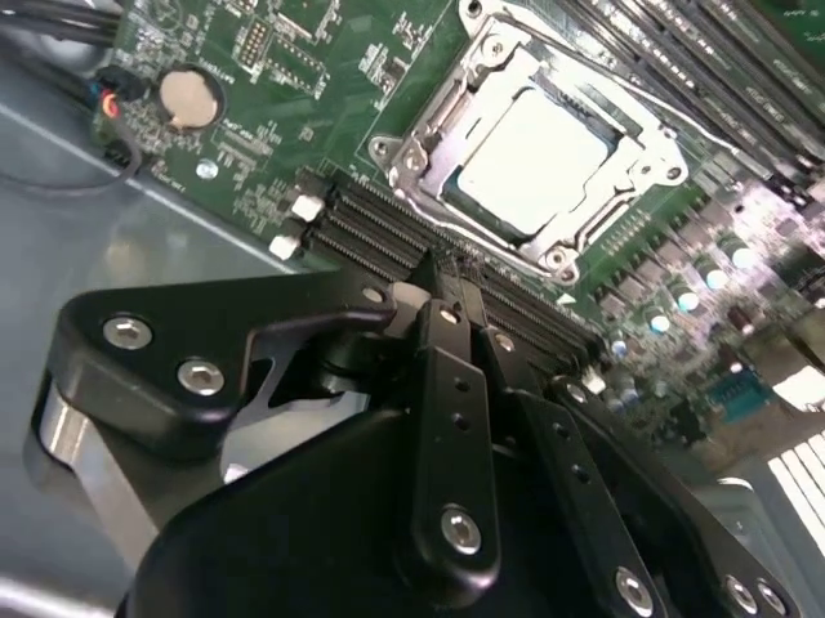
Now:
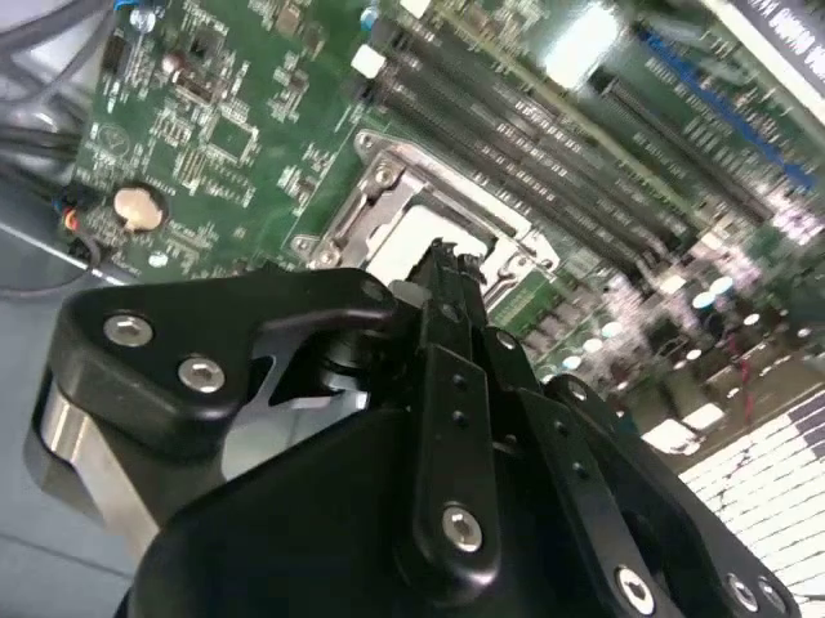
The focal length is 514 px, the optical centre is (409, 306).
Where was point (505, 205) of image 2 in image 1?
[634, 94]
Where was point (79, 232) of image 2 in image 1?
[118, 127]
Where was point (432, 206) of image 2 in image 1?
[547, 93]
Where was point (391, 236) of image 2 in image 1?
[492, 133]
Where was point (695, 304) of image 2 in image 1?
out of view
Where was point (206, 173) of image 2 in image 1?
[273, 53]
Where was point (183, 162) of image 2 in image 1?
[246, 38]
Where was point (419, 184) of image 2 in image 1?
[534, 64]
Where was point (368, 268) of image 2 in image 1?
[459, 180]
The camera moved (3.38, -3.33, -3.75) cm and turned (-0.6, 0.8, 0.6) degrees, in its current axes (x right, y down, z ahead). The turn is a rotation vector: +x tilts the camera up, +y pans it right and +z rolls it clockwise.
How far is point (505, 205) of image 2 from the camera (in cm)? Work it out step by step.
In image 1: (634, 94)
Lens distortion: small
Corrected for the turn = (634, 94) rotated by (0.6, -0.8, -0.6) degrees = (624, 87)
Disparity in x = 624 − 505 = 119 px
Pixels from centre = 624 − 409 = 215 px
Depth = (focal length × move right − pixels from centre × move ahead) ÷ disparity = (514 × 3.38 − 215 × (-3.75)) ÷ 119 = (1737.32 − (-806.25)) ÷ 119 = 2543.57 ÷ 119 = 21.4 cm
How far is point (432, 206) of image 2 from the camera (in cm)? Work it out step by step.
In image 1: (547, 93)
Lens distortion: small
Corrected for the turn = (547, 93) rotated by (0.6, -0.8, -0.6) degrees = (538, 86)
Disparity in y = 86 − 206 = -120 px
Pixels from centre = 86 − 306 = -220 px
Depth = (focal length × move down − pixels from centre × move ahead) ÷ disparity = (514 × (-3.33) − (-220) × (-3.75)) ÷ (-120) = (-1711.62 − 825) ÷ (-120) = -2536.62 ÷ (-120) = 21.1 cm
